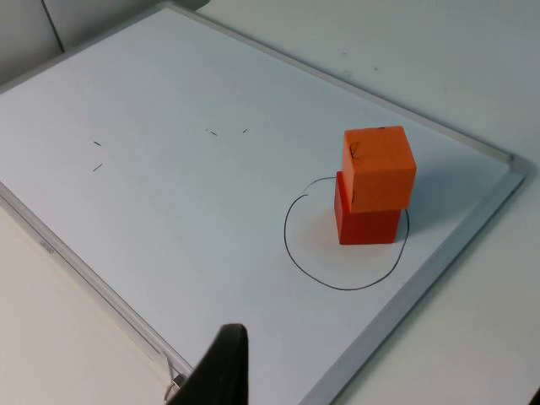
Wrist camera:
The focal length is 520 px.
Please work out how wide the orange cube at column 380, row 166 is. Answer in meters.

0.063 m

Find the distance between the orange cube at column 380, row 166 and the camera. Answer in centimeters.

41.4 cm

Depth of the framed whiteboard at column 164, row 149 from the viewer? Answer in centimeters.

59.3 cm

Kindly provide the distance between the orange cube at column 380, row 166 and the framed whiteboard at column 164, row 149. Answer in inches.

11.0 in

